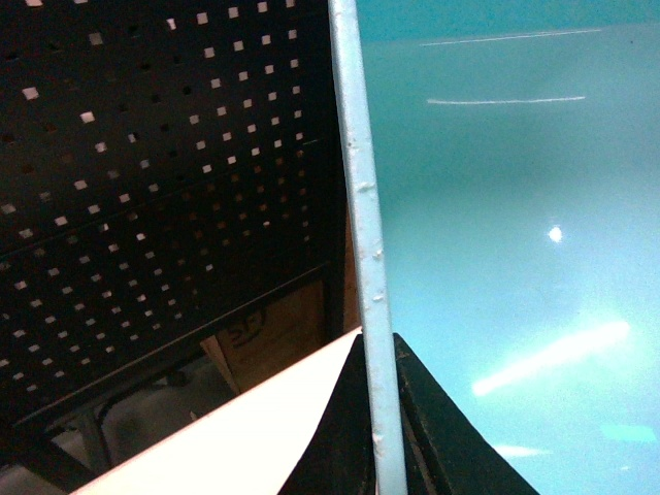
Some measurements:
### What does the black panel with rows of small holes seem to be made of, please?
It seems to be made of perforated metal.

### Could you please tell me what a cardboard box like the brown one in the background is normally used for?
It is normally used for storing or shipping things.

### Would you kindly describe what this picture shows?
A pale blue panel seen edge-on stands in front of a white surface, with a black panel full of small holes on the left and a brown box behind.

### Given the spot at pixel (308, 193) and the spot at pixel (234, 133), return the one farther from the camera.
spot at pixel (308, 193)

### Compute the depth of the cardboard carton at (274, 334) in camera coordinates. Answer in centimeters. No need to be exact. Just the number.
100

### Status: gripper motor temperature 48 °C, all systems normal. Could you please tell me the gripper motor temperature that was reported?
48 °C

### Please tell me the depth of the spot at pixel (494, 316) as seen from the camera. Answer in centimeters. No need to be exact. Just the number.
17

